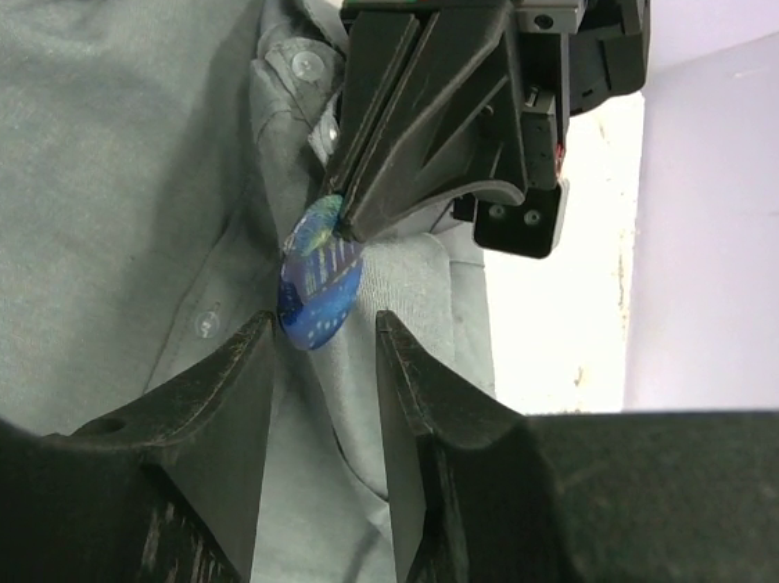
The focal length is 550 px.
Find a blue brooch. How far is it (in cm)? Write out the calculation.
Location: (322, 267)
Edge pixels: (314, 349), (328, 196)
Span in pixels = √((328 - 314)² + (349 - 196)²) = 154 px
Actual span ≈ 4.2 cm
Distance = focal length × actual span / span in pixels = 550 × 4.2 / 154 = 15.0 cm
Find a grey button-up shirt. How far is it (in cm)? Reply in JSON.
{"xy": [118, 85], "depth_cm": 19.9}
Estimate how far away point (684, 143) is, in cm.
59.5
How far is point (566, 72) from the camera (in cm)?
19.9
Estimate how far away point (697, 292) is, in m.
0.519
